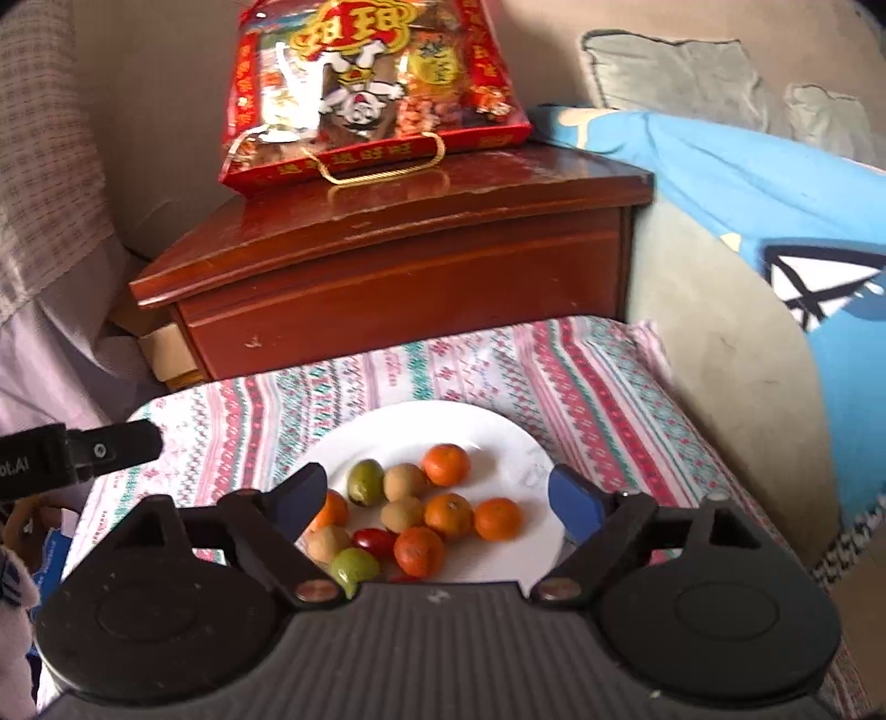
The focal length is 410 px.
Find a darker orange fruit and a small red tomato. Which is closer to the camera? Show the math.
Darker orange fruit: pixel (444, 463), depth ≈ 27.8 cm
Small red tomato: pixel (376, 541), depth ≈ 24.4 cm
Compare the depths: 24.4 < 27.8
Closer to the camera: small red tomato
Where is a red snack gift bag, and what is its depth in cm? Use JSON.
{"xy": [339, 86], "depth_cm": 39.3}
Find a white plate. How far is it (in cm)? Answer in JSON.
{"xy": [509, 466], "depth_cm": 29.3}
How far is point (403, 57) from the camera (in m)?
0.382
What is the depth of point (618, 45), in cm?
42.9
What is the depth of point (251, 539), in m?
0.068
